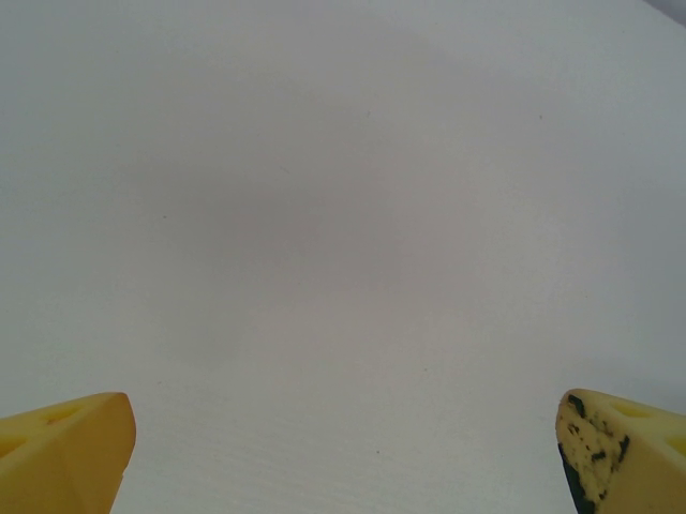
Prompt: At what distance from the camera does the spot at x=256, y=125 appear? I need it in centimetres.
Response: 22.8 cm.

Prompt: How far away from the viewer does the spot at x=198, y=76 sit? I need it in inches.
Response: Depth: 8.9 in.

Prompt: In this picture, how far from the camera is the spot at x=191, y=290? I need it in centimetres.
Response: The spot at x=191, y=290 sits about 19.9 cm away.

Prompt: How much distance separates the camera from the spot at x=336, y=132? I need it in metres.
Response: Maybe 0.242 m.

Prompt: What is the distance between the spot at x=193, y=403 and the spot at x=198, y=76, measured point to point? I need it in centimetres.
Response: About 16.7 cm.

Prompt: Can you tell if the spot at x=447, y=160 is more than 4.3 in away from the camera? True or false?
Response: True

